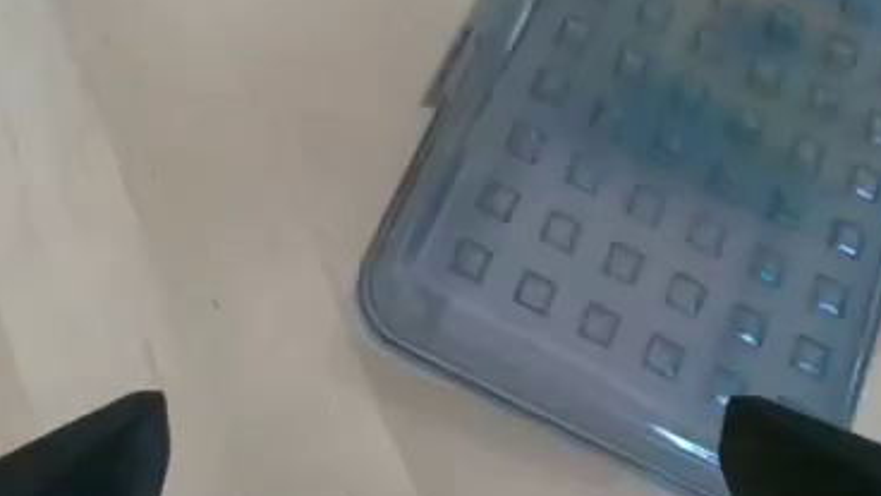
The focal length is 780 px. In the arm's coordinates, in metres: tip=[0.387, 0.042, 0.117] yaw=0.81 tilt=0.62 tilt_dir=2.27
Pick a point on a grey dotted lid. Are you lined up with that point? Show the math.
Grey dotted lid: pixel (786, 68)
Spot straight below the gripper: (376, 481)
Offset right in the picture ~ 0.105 m
Offset up in the picture ~ 0.106 m
Picture right, in the arm's axes = (cos(yaw), sin(yaw)) = (cos(0.81), sin(0.81)) = (0.689, 0.724)
Picture up, in the arm's axes = (-sin(yaw), cos(yaw)) = (-0.724, 0.689)
Move = offset right * picture right + offset up * picture up = 0.105 * (0.689, 0.724) + 0.106 * (-0.724, 0.689) = (-0.004, 0.149) m
Goal = tip + move = (0.387, 0.042) + (-0.004, 0.149) = (0.383, 0.191) m
Length of the move = sqrt((-0.004)**2 + 0.149**2) = 0.149 m
Lined up (within 0.02 m)? 0.149 >= 0.02, so no
